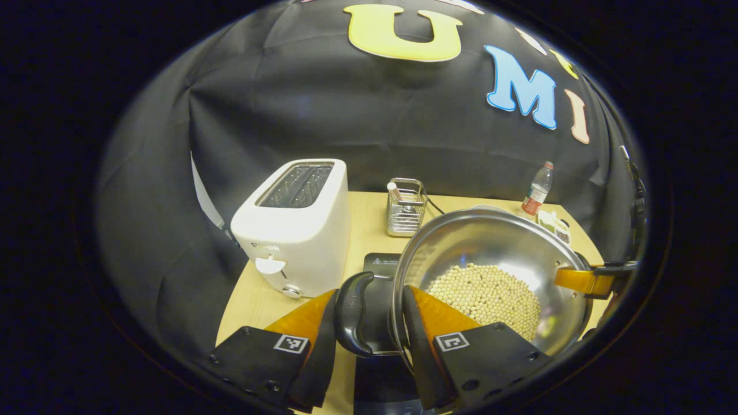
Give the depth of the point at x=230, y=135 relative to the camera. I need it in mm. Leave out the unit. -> 405
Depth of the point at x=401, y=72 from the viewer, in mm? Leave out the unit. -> 328
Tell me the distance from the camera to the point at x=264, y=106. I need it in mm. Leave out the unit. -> 366
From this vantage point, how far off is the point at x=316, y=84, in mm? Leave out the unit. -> 344
